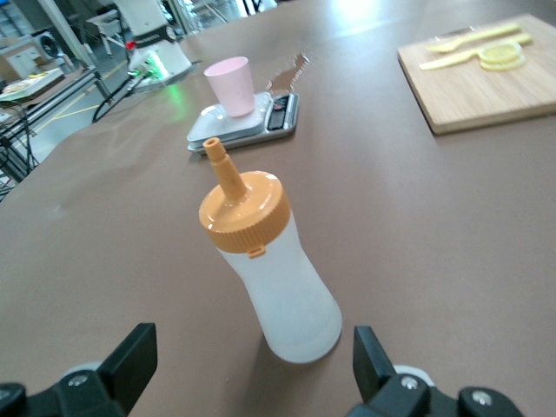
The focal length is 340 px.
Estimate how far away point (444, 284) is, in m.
0.293
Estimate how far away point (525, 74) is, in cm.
48.0
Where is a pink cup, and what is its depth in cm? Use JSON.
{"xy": [228, 76], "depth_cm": 54.8}
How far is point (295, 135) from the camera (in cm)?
57.7
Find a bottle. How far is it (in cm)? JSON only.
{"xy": [246, 216], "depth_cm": 18.3}
